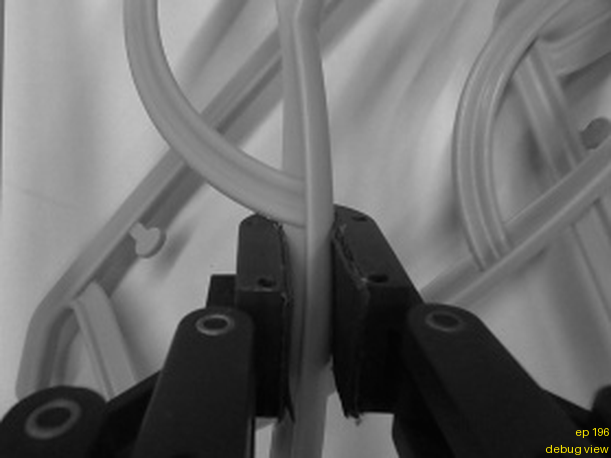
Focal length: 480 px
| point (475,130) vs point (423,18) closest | point (475,130) |
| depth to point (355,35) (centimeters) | 16 |
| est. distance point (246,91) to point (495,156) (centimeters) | 8 |
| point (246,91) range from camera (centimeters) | 15 |
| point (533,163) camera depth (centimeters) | 15 |
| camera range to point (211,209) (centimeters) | 15 |
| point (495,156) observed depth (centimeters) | 15 |
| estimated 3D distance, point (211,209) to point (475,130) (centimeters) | 8 |
